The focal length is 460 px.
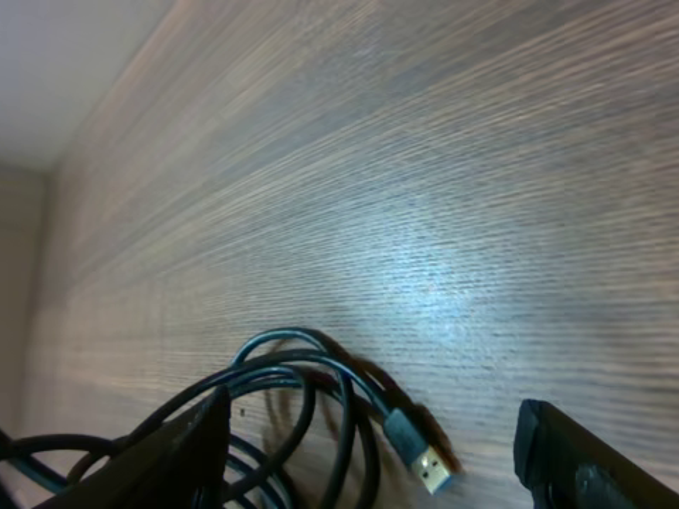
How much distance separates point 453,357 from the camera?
166 mm

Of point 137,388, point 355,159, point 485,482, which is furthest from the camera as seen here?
point 137,388

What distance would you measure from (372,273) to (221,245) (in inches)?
6.01

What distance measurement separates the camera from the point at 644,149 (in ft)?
0.409

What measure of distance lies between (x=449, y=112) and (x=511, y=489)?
5.50 inches

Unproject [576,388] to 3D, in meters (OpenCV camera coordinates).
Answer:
(0.071, 0.040, 0.131)

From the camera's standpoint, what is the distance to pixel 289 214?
0.861 feet

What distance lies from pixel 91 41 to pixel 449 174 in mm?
544

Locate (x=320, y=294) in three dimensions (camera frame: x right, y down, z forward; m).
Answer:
(-0.009, 0.020, 0.231)

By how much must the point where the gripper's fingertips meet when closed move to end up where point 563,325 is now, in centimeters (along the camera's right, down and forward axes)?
(6.2, -1.3, 4.2)

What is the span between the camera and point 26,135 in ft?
2.546

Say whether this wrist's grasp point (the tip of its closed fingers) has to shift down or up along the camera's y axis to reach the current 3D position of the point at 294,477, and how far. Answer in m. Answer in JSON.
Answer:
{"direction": "down", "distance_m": 0.075}

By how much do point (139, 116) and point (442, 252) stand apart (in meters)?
0.446

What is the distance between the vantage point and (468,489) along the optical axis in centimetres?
15.4

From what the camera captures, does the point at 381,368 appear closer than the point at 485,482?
No

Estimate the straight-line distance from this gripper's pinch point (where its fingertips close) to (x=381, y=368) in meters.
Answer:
0.100

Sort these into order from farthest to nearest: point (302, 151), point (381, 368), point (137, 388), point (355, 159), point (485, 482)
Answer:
point (137, 388) > point (302, 151) > point (355, 159) > point (381, 368) > point (485, 482)

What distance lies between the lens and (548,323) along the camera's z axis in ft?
0.460

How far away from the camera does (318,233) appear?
23.9 centimetres

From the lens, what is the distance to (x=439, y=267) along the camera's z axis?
177 mm

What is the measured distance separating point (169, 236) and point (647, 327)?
1.189ft

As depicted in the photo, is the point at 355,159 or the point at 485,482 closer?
the point at 485,482

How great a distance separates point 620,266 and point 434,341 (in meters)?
0.072

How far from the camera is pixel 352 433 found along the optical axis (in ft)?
0.633

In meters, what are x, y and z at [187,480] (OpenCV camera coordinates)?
(-0.025, 0.037, 0.077)

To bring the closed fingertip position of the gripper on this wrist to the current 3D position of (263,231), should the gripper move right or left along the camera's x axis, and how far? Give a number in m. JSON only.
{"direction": "left", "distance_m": 0.053}

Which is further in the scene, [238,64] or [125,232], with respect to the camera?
[125,232]
